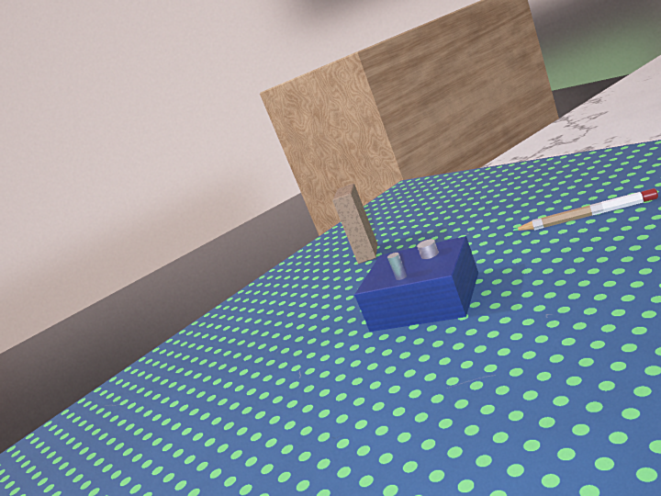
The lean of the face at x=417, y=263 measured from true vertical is 89 deg.
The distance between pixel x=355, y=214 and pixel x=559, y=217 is 15.7 cm.
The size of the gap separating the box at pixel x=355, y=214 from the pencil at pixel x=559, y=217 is 11.8 cm.
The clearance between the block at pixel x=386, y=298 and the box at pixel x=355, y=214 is 7.4 cm.
